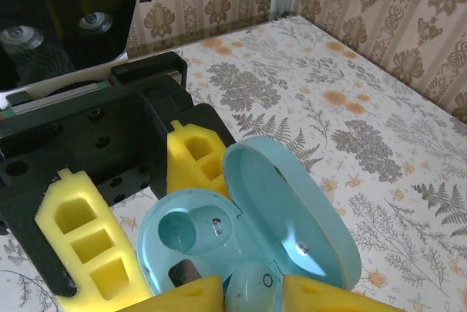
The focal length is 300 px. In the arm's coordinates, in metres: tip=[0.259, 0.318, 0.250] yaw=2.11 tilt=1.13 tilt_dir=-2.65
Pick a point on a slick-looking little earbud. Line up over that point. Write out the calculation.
Slick-looking little earbud: at (250, 293)
Where the gripper would land: (252, 289)
Offset right in the picture ≈ -0.001 m
Offset up in the picture ≈ -0.003 m
Picture right, in the arm's axes = (cos(yaw), sin(yaw)) = (cos(2.11), sin(2.11)) = (-0.513, 0.858)
Picture up, in the arm's axes = (-sin(yaw), cos(yaw)) = (-0.858, -0.513)
Move = offset right * picture right + offset up * picture up = -0.001 * (-0.513, 0.858) + (-0.003) * (-0.858, -0.513) = (0.003, 0.001) m
Goal = tip + move = (0.259, 0.318) + (0.003, 0.001) = (0.262, 0.319) m
Length of the move = sqrt(0.003^2 + 0.001^2) = 0.003 m
Already lined up (within 0.02 m)? 0.003 < 0.02, so yes
